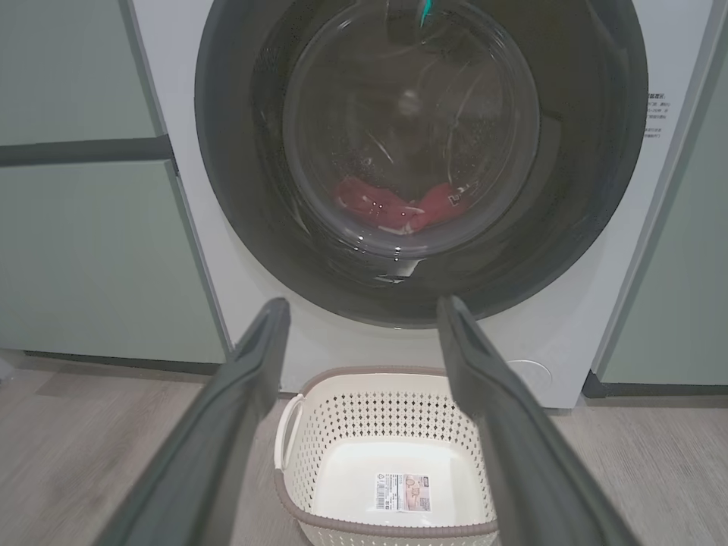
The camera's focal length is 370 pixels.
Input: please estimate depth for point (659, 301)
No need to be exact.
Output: The camera is separated from point (659, 301) by 53 cm.
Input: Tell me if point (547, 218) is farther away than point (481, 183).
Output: Nope
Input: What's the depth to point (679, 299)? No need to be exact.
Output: By my estimate, point (679, 299) is 53 cm from the camera.
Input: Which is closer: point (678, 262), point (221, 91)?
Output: Of point (221, 91) and point (678, 262), the one nearer the lens is point (221, 91).
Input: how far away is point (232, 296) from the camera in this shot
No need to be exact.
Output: Point (232, 296) sits 62 cm from the camera.
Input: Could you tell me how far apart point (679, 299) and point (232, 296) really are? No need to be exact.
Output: The segment joining point (679, 299) and point (232, 296) has a length of 69 cm.
